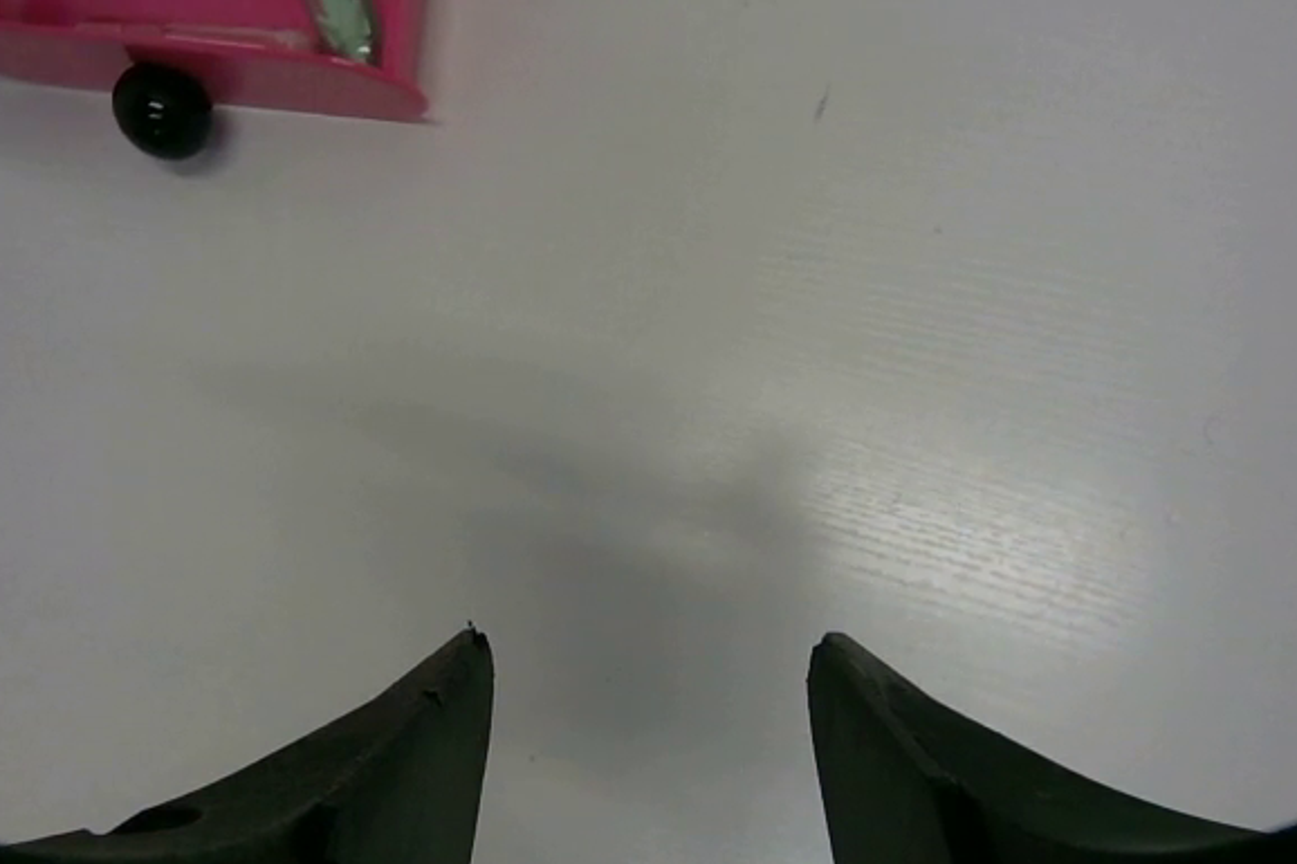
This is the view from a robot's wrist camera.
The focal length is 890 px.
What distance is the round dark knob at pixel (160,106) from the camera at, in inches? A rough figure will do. 11 inches.
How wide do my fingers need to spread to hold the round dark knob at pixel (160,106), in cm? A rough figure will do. Looks like 3 centimetres.
